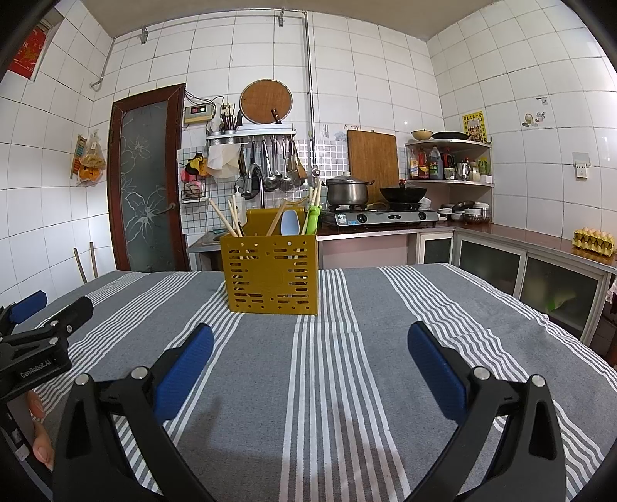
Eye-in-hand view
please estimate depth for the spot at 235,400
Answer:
Close to 192 mm.
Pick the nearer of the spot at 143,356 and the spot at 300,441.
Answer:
The spot at 300,441, it seems.
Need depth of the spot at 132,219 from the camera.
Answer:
Somewhere near 1381 mm.
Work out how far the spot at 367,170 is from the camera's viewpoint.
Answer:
Depth: 1676 mm.
